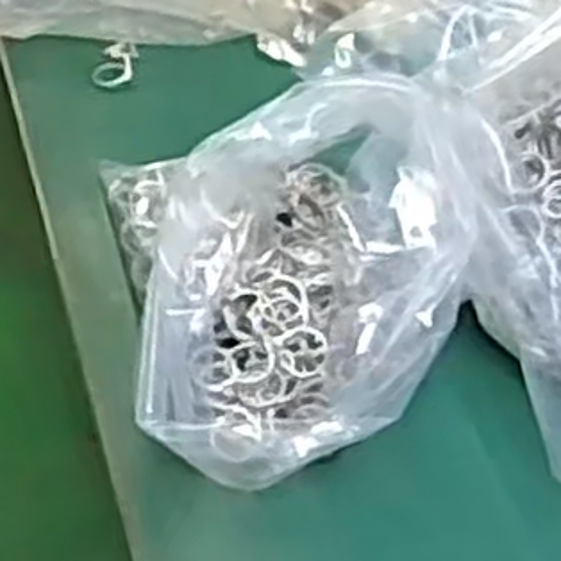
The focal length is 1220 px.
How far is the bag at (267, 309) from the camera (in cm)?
48.4
